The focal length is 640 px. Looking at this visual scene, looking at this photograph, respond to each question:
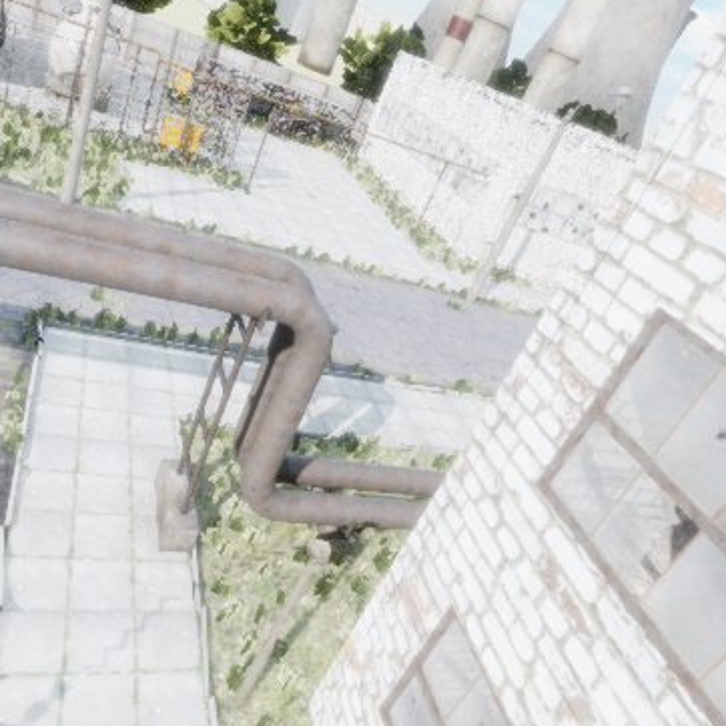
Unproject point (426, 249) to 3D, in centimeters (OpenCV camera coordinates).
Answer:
(320, -595, 3356)

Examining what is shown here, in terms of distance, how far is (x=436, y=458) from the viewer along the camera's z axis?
16.9 meters

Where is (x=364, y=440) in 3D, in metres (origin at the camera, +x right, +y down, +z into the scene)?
(-0.02, 1.95, 16.53)

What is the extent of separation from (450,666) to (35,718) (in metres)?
5.89

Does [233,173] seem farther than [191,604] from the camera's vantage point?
Yes

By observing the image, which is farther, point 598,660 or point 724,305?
point 598,660

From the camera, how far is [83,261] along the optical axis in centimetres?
789

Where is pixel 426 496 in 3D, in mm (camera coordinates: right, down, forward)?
(1351, 2927, 14424)

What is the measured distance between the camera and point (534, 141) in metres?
32.3

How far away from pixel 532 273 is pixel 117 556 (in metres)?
31.0

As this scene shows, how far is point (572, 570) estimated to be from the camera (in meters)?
6.08

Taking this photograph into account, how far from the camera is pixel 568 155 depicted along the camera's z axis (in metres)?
33.5

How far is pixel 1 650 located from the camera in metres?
8.68

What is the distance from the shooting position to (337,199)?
1418 inches

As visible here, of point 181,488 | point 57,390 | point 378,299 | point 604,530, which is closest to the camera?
point 604,530

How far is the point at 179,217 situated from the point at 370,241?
1075 centimetres

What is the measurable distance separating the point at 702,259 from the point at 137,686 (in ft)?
29.3

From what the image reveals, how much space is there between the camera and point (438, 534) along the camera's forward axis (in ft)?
25.9

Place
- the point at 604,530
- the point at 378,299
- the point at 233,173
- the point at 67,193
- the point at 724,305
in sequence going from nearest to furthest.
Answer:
the point at 724,305
the point at 604,530
the point at 67,193
the point at 378,299
the point at 233,173

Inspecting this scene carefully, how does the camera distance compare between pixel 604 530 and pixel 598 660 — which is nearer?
pixel 598 660

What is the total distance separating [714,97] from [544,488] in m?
3.81

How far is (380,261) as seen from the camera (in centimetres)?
2962

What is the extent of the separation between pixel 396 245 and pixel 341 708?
85.6 feet
